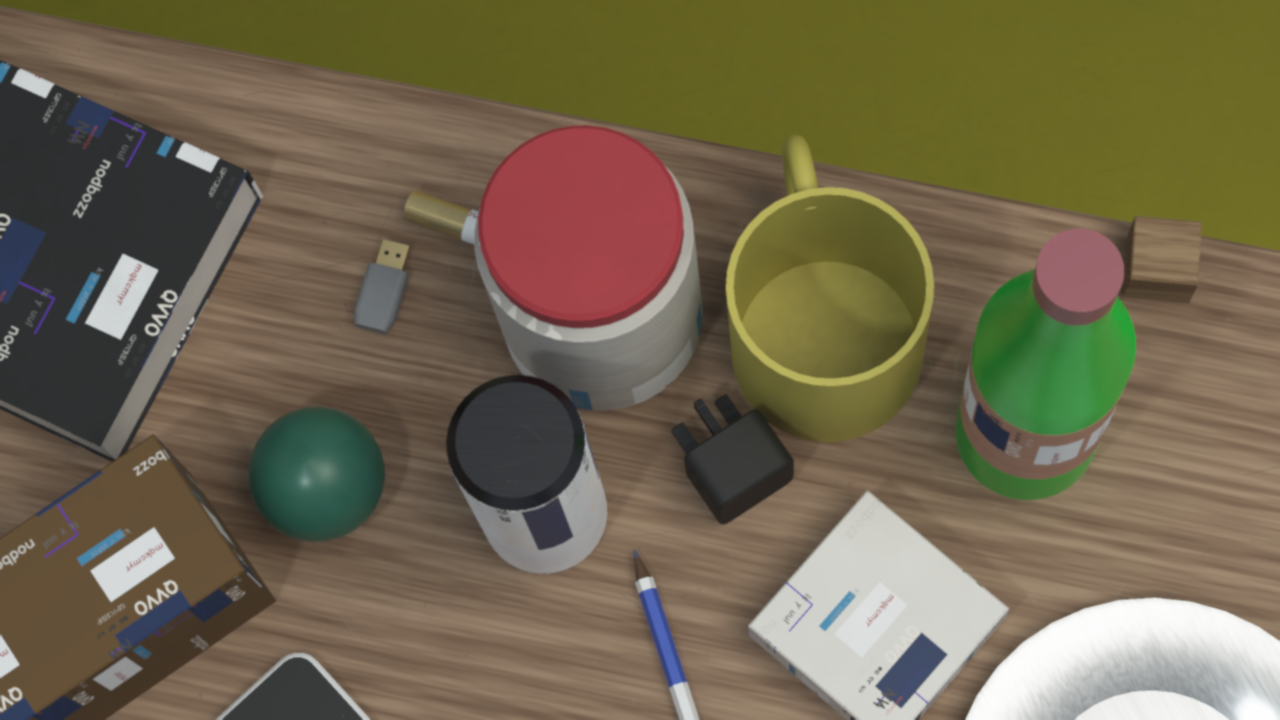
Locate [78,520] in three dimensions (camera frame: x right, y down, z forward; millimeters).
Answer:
(-225, 64, 1109)

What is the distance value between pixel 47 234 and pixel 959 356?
393 millimetres

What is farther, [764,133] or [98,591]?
[764,133]

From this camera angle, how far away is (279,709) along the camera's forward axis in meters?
1.148

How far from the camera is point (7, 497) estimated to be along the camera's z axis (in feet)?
3.895

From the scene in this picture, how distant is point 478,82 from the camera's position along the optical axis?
2003mm

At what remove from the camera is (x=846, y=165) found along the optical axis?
1.971 m

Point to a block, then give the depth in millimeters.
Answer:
(1162, 259), 1158 millimeters

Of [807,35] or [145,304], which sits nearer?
[145,304]

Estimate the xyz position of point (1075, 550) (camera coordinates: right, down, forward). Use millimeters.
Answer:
(182, 80, 1156)

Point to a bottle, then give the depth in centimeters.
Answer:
[1047,369], 100.4 centimeters

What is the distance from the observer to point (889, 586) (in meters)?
1.129

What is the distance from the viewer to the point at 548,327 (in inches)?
42.20

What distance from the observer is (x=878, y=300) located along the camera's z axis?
1185 mm

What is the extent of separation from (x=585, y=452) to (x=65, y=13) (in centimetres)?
110.5

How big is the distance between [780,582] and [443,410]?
163 millimetres

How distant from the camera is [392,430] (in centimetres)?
118.6

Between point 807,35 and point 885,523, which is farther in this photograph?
point 807,35

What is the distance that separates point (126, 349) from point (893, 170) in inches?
35.65
